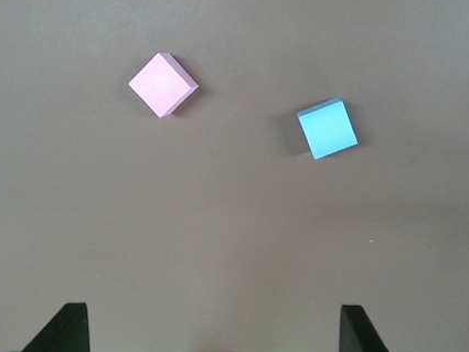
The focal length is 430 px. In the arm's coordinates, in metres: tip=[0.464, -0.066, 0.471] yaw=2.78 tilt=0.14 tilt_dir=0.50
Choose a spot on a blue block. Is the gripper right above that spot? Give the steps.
Blue block: at (327, 125)
Going straight down, the gripper lands at: (263, 147)
Offset right in the picture ~ 0.086 m
Offset up in the picture ~ 0.038 m
Picture right, in the arm's axes = (cos(yaw), sin(yaw)) = (cos(2.78), sin(2.78)) = (-0.935, 0.354)
Picture up, in the arm's axes = (-sin(yaw), cos(yaw)) = (-0.354, -0.935)
Move = offset right * picture right + offset up * picture up = 0.086 * (-0.935, 0.354) + 0.038 * (-0.354, -0.935) = (-0.094, -0.005) m
Goal = tip + move = (0.464, -0.066) + (-0.094, -0.005) = (0.370, -0.071) m
Length of the move = sqrt((-0.094)**2 + (-0.005)**2) = 0.094 m
Lined up (within 0.02 m)? 0.094 >= 0.02, so no
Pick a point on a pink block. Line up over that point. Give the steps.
Pink block: at (162, 83)
Going straight down, the gripper lands at: (263, 147)
Offset right in the picture ~ -0.128 m
Offset up in the picture ~ 0.096 m
Picture right, in the arm's axes = (cos(yaw), sin(yaw)) = (cos(2.78), sin(2.78)) = (-0.935, 0.354)
Picture up, in the arm's axes = (-sin(yaw), cos(yaw)) = (-0.354, -0.935)
Move = offset right * picture right + offset up * picture up = -0.128 * (-0.935, 0.354) + 0.096 * (-0.354, -0.935) = (0.086, -0.135) m
Goal = tip + move = (0.464, -0.066) + (0.086, -0.135) = (0.550, -0.201) m
Length of the move = sqrt(0.086**2 + (-0.135)**2) = 0.160 m
Lined up before the move (within 0.02 m)? 0.160 >= 0.02, so no
